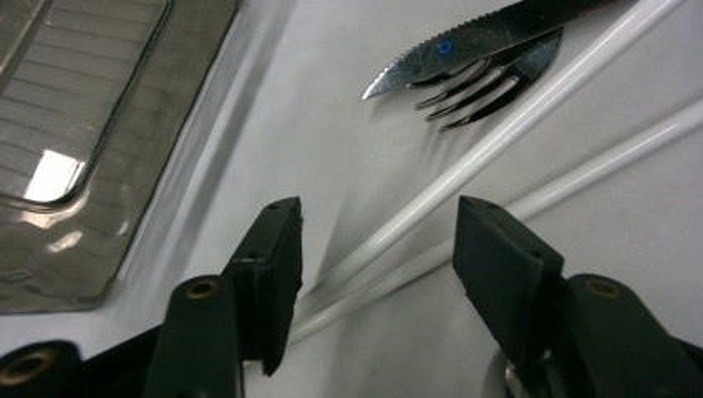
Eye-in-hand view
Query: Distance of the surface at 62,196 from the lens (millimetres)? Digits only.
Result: 106
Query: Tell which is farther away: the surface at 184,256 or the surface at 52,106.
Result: surface at 184,256
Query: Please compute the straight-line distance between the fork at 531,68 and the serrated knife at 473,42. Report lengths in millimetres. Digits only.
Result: 22
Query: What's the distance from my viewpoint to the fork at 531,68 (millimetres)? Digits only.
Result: 122
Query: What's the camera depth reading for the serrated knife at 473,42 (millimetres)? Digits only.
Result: 122
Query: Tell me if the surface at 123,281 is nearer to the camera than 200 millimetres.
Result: Yes
